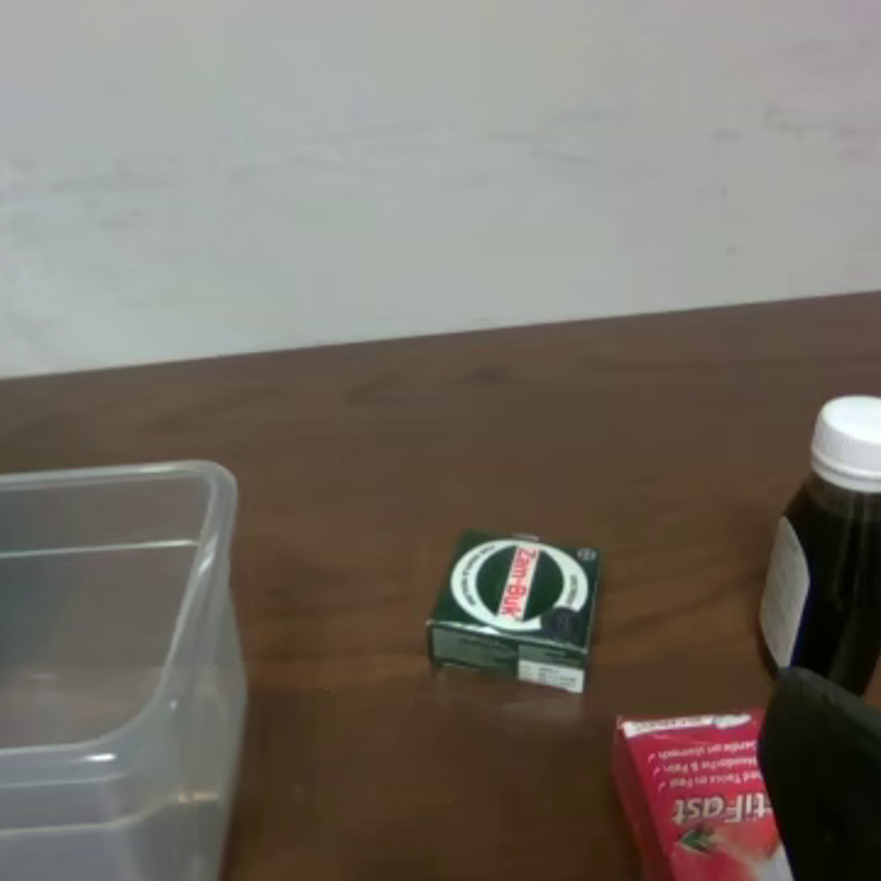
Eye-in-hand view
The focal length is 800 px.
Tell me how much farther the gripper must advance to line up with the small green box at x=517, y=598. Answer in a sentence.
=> Only counting the approach direction, the small green box is forward of the fingertip plane by 194 mm.
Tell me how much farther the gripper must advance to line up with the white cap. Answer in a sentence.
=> Only counting the approach direction, the white cap is forward of the fingertip plane by 154 mm.
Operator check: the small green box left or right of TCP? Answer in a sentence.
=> With respect to the fingers, the small green box is located on the right.
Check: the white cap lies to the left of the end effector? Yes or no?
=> No
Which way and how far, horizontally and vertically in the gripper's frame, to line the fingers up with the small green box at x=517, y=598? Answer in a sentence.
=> It's 59 mm right and 121 mm down in the gripper's frame.
